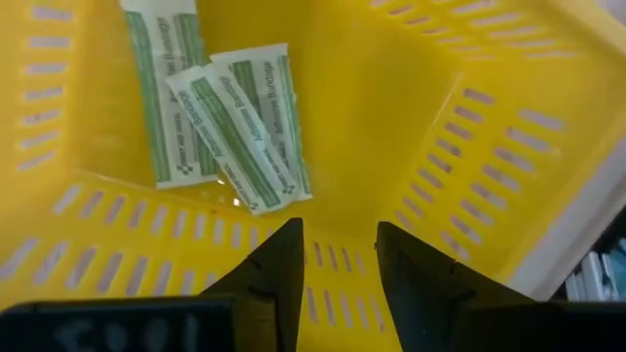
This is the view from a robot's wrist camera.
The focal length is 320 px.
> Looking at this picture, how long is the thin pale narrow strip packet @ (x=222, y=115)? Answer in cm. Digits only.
6
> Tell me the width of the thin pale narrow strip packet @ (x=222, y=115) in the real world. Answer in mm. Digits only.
20
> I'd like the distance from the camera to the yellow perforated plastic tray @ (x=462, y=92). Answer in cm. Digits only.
12
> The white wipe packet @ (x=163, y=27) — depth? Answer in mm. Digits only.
92
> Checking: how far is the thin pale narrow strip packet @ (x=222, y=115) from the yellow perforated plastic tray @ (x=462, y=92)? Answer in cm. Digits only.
9
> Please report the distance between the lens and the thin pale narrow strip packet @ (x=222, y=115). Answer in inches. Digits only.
4
